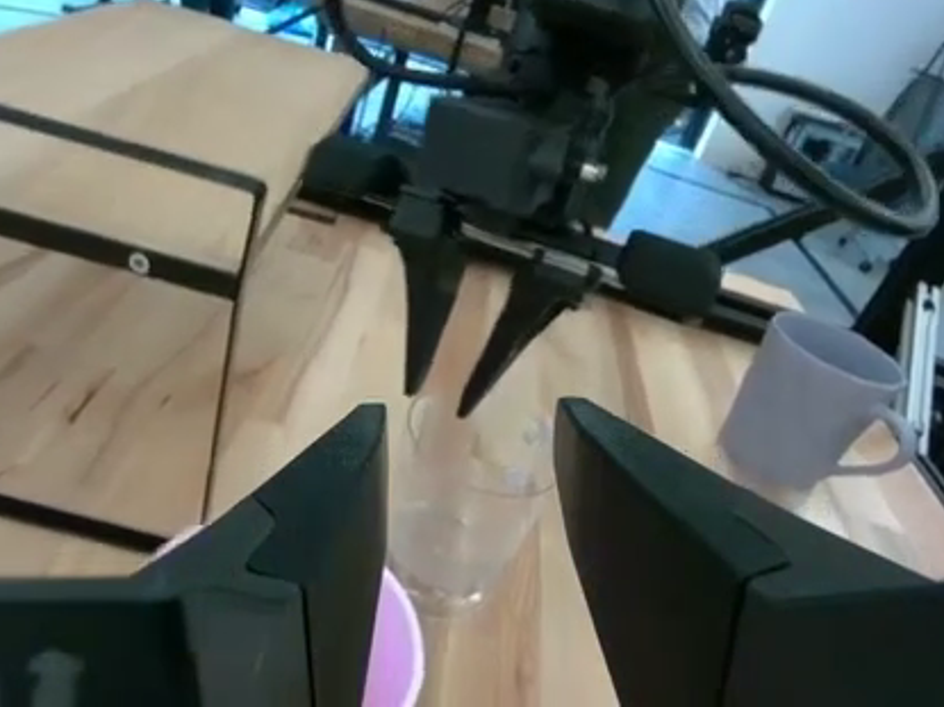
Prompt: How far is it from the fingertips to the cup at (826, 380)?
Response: Approximately 17.6 inches.

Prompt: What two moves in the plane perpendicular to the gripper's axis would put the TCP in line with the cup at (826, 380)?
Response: Right by 10.3 inches, down by 5.9 inches.

